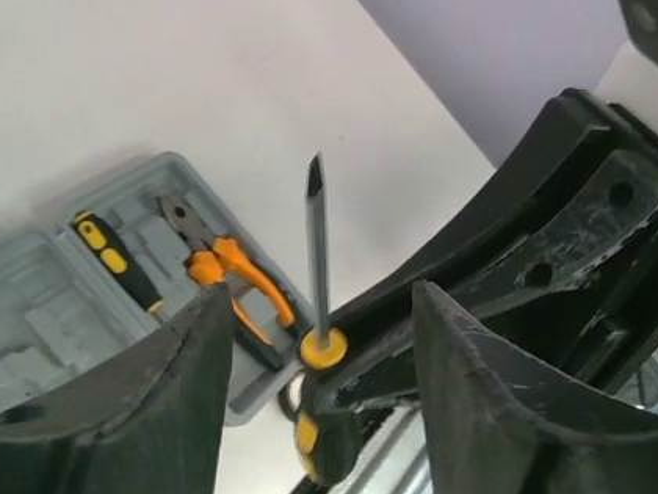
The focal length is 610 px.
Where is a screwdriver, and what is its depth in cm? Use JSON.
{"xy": [91, 228], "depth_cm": 42.6}
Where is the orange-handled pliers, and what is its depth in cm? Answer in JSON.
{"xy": [216, 256], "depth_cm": 47.9}
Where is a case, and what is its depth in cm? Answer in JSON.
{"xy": [18, 319], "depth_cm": 39.0}
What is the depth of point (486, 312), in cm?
18.5
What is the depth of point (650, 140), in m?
0.19
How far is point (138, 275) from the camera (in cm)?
43.3
